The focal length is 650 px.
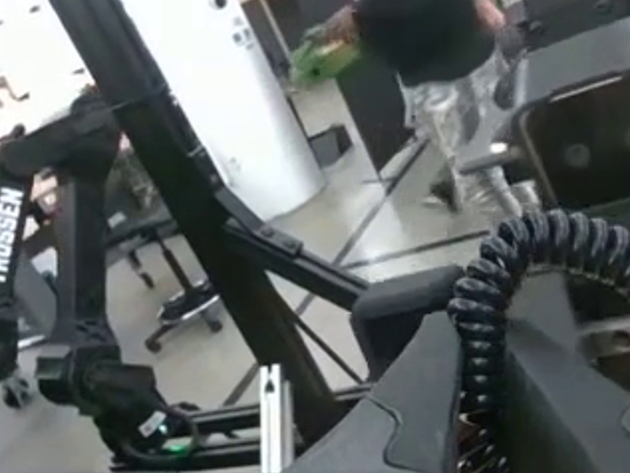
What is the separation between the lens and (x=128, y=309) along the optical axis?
4141 millimetres

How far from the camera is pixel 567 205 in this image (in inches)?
7.70

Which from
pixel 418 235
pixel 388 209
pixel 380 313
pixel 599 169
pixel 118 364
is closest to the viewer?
pixel 599 169

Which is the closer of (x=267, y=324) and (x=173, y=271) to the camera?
(x=267, y=324)

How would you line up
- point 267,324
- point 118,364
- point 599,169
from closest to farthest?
point 599,169 < point 267,324 < point 118,364

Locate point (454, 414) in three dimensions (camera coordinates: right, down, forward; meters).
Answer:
(0.016, 0.021, 0.073)

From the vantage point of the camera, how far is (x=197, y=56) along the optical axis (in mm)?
4310

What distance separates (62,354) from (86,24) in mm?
342

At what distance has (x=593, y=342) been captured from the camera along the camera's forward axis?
17.9 centimetres

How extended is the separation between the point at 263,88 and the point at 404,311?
426.8 centimetres

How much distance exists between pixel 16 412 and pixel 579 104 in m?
3.904

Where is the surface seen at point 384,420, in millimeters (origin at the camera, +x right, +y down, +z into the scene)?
(8, 20, 70)

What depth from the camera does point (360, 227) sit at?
12.240ft

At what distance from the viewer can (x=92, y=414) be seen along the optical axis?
68.5 centimetres

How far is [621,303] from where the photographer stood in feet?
0.597

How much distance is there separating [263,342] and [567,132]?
0.405 meters

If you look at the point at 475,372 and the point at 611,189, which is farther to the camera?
the point at 611,189

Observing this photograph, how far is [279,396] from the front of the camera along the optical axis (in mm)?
551

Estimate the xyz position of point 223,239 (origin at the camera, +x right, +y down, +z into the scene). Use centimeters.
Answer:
(-6.8, 0.2, 51.4)

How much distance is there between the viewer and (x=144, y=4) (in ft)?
13.917

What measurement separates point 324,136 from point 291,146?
518 millimetres

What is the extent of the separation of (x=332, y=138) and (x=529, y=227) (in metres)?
4.918

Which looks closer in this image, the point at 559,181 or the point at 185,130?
the point at 559,181
